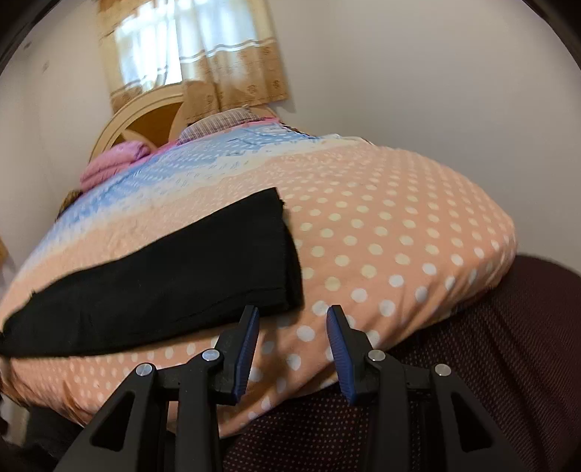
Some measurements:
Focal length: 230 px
**Estimate depth: the pants at (169,278). Measure in centimetres. Answer in a sentence.**
That's 18.0 centimetres.

**Which of the two, the point at (258,300) or the point at (312,56), is further from the camera? Tell me briefly.**
The point at (312,56).

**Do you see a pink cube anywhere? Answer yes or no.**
No.

